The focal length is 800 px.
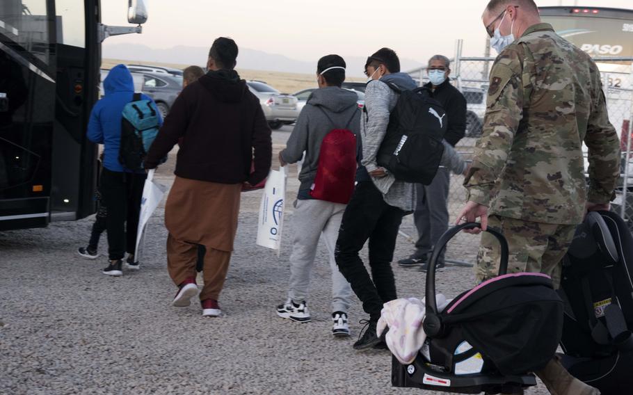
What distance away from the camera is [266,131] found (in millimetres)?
5734

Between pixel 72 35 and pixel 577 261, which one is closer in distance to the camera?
pixel 577 261

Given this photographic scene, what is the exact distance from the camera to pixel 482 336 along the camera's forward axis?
2.99m

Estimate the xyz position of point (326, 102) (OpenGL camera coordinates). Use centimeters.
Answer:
(7, 64, -534)

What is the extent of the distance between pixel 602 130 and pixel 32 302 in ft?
13.6

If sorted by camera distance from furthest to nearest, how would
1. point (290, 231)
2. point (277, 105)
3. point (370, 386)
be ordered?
point (277, 105) → point (290, 231) → point (370, 386)

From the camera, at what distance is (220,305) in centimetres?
609

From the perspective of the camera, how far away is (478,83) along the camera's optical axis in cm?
1148

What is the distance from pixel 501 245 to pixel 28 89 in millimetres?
5101

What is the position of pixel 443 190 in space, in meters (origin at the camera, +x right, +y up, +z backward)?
(1.22, 0.06, -7.64)

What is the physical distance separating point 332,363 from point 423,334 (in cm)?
181

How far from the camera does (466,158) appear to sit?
40.7 ft

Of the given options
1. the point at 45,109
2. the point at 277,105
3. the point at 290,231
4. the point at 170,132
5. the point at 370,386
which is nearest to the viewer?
the point at 370,386

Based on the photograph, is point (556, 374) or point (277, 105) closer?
point (556, 374)

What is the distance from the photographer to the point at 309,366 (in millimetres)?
4730

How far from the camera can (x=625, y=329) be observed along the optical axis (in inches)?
144

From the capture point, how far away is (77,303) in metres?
5.88

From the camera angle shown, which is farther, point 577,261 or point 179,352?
point 179,352

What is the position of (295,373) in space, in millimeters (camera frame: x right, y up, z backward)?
(-123, -1016, -4602)

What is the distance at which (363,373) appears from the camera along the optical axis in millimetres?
4637

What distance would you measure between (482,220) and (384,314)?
1.90ft

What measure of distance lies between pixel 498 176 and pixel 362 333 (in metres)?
2.35

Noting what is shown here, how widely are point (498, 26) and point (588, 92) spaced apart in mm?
526
